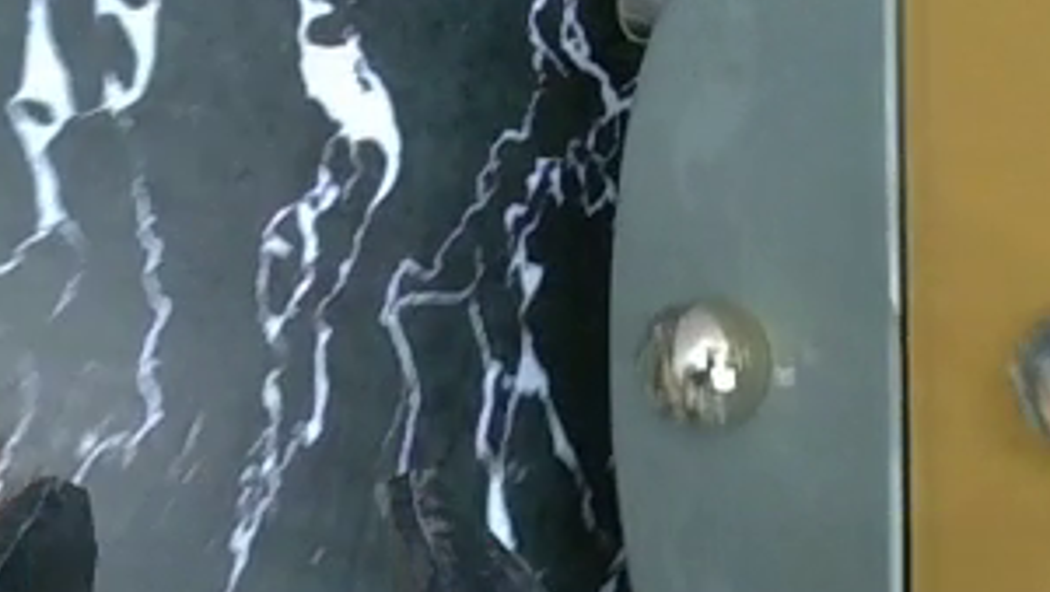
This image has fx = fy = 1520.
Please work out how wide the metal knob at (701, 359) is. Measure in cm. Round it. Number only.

2

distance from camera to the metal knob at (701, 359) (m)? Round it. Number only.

0.26

